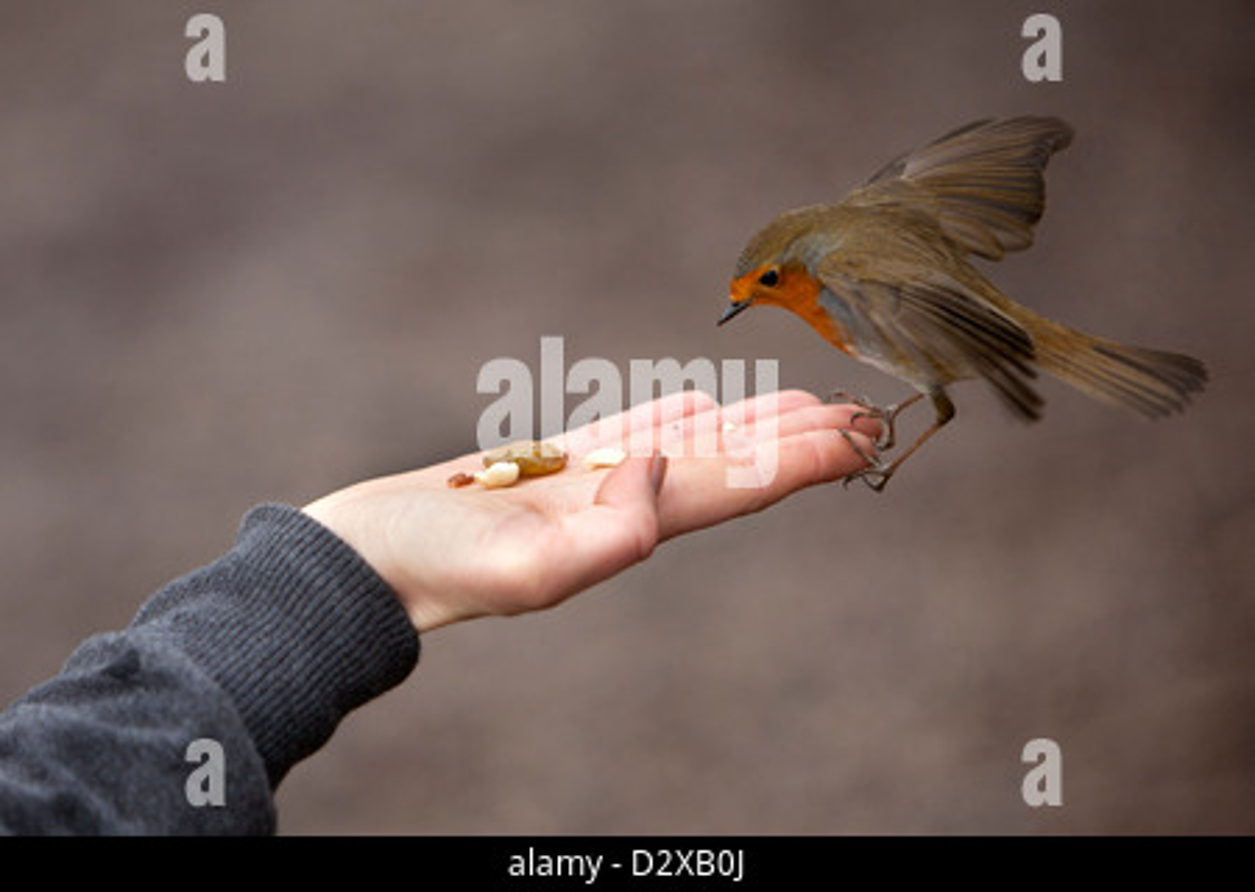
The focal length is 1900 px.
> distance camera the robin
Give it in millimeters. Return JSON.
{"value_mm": 526}
